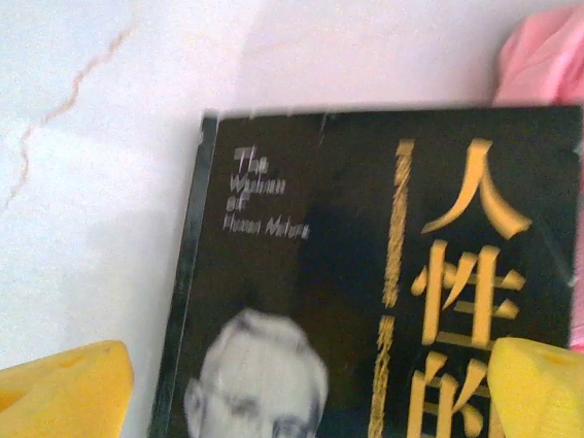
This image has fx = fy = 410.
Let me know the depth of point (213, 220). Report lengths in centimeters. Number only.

17

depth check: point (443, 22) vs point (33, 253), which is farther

point (443, 22)

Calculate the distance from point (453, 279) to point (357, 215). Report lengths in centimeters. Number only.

4

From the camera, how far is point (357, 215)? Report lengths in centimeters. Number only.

14

